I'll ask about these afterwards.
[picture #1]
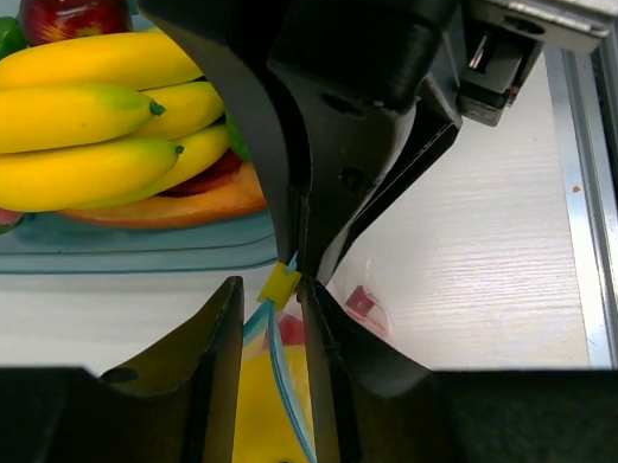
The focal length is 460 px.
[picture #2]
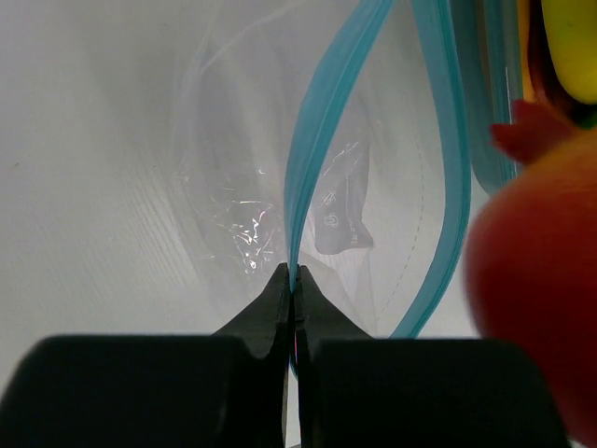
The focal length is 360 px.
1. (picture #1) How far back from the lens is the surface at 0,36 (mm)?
Approx. 350 mm
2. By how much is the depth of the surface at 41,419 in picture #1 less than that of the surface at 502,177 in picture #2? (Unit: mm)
251 mm
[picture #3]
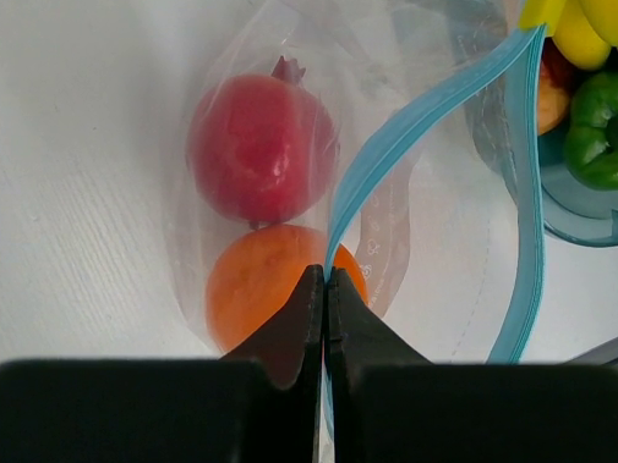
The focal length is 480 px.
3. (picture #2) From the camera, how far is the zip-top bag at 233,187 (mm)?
Approx. 258 mm
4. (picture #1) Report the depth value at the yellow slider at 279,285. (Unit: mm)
Approx. 148 mm
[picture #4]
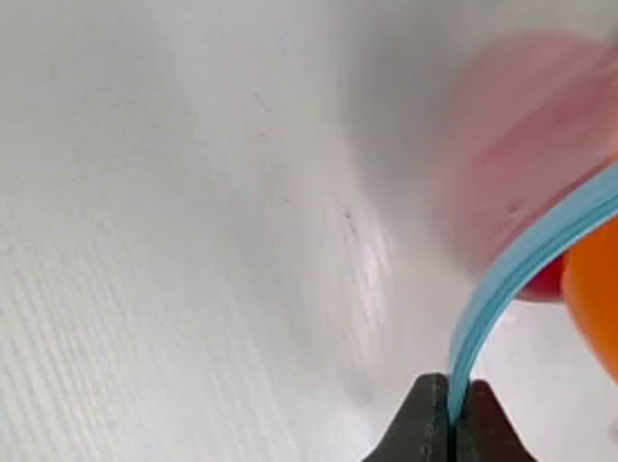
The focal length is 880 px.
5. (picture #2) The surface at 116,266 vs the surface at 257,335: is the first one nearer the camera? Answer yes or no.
No
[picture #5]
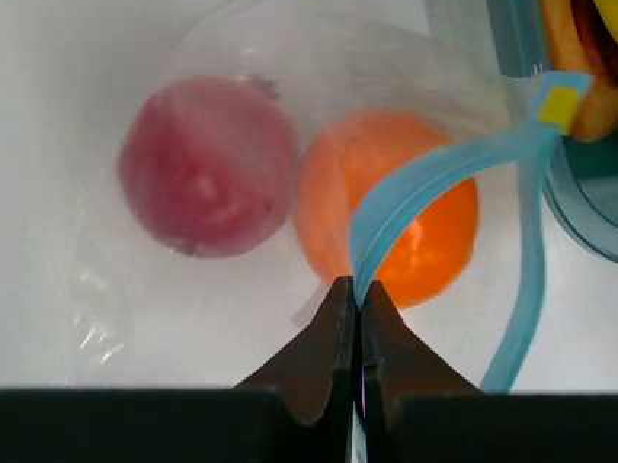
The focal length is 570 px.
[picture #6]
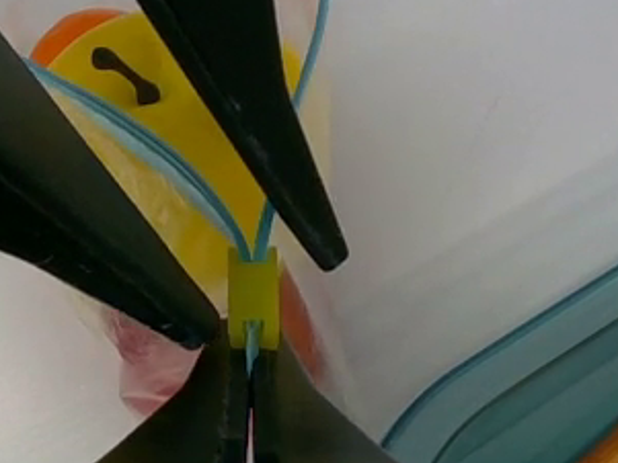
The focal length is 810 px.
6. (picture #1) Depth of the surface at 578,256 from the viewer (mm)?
Approx. 311 mm
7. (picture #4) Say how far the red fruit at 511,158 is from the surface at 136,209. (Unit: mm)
Approx. 136 mm
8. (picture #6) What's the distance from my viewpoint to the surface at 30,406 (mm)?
Approx. 300 mm
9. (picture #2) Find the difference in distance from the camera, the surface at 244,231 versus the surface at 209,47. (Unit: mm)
Approx. 35 mm
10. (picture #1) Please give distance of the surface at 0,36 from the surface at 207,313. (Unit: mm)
Approx. 370 mm
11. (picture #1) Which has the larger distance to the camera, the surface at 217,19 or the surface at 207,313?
The surface at 207,313
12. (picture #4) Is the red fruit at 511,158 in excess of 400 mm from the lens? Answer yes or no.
No
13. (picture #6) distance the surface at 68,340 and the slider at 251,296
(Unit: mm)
Approx. 204 mm
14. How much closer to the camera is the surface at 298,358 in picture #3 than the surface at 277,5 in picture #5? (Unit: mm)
218 mm
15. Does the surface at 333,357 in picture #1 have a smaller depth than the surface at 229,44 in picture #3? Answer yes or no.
Yes
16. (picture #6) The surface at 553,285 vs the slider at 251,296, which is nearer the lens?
The slider at 251,296
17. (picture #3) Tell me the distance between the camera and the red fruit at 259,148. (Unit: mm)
Approx. 216 mm
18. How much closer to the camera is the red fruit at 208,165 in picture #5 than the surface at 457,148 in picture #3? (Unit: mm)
76 mm
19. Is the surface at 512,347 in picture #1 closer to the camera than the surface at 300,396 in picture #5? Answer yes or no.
No
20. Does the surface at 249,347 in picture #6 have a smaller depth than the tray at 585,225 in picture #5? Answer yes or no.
Yes
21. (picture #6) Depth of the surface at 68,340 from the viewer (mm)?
Approx. 310 mm
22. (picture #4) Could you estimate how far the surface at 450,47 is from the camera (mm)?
Approx. 322 mm
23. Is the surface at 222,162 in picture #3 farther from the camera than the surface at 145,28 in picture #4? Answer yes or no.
No
